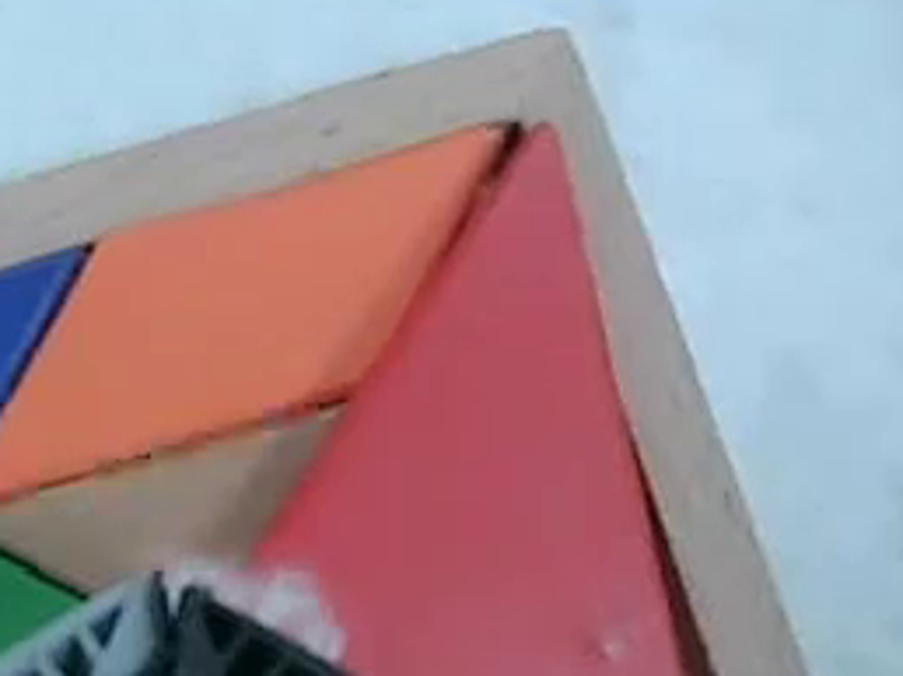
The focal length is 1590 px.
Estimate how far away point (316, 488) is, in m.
0.16
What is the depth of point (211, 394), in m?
0.16
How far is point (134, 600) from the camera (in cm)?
12.9
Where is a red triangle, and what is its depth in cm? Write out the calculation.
Pixel: (467, 520)
Opposite edges: (348, 641), (658, 567)
Size in pixels = √((658 - 348)² + (641 - 567)²) = 319 px
Real size ≈ 3.2 cm
Depth = focal length × real size / size in pixels = 1590 × 3.2 / 319 = 15.9 cm
